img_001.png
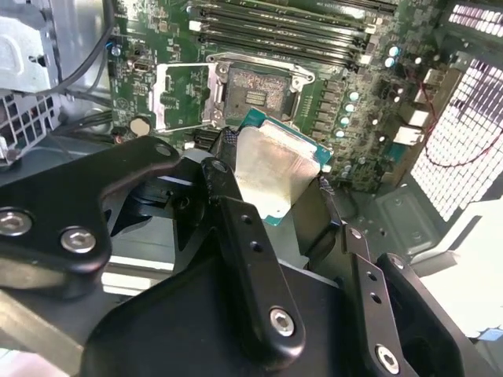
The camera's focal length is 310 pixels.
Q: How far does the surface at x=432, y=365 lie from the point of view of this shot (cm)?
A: 8.3 centimetres
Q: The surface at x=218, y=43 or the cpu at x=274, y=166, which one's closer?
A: The cpu at x=274, y=166
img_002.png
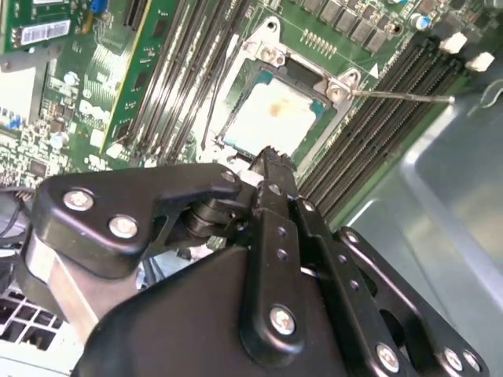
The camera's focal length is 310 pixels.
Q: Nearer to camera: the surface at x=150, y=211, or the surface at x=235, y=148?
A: The surface at x=150, y=211
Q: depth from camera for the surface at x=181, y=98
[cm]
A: 19.2 centimetres
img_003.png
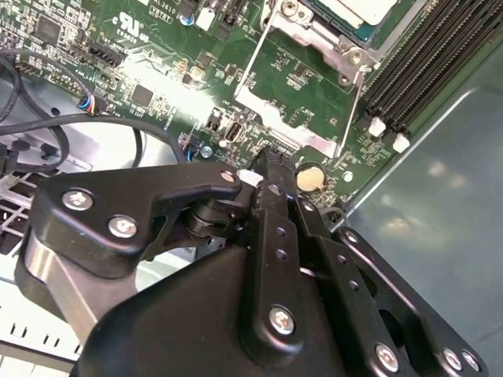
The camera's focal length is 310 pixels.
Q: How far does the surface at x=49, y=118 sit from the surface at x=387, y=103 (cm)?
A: 20.7 centimetres
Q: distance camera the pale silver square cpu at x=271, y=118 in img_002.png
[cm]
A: 19.1 centimetres
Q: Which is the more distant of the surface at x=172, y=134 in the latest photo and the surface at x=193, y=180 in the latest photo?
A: The surface at x=172, y=134 in the latest photo
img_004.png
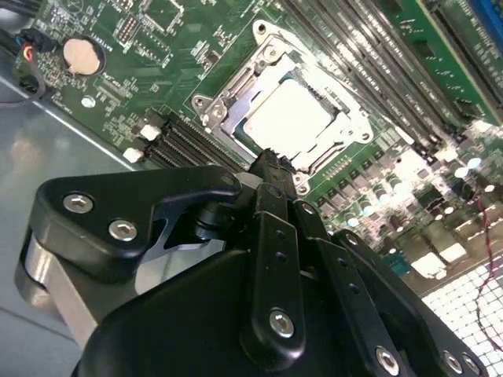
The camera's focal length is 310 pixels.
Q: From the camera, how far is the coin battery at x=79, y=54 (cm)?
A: 17.3 centimetres
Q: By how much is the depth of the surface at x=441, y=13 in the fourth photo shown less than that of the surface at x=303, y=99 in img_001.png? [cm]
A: 14.4 centimetres
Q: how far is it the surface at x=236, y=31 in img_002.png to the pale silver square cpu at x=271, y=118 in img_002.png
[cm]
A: 5.2 centimetres
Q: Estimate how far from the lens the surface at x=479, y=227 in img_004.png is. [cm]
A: 22.2 centimetres
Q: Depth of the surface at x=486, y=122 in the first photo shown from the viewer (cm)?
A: 22.4 centimetres
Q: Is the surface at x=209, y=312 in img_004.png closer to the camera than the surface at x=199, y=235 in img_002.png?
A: Yep
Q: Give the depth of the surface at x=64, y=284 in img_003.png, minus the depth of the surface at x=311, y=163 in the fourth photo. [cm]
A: -14.3 centimetres
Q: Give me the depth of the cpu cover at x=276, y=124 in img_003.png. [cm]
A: 20.2 centimetres
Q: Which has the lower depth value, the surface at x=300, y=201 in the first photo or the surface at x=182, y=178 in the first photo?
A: The surface at x=182, y=178 in the first photo
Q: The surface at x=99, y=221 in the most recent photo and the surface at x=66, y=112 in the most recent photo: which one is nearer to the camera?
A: The surface at x=99, y=221 in the most recent photo
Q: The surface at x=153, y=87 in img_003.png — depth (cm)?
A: 18.8 centimetres
